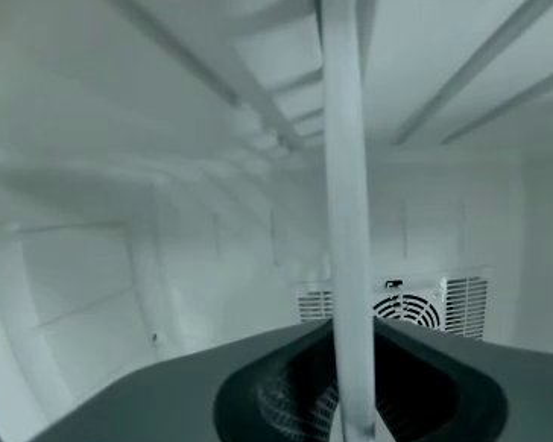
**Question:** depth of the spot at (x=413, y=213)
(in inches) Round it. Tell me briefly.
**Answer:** The spot at (x=413, y=213) has a depth from the camera of 7 inches.

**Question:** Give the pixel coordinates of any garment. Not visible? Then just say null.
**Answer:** null

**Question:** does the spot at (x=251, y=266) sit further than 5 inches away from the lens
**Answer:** Yes

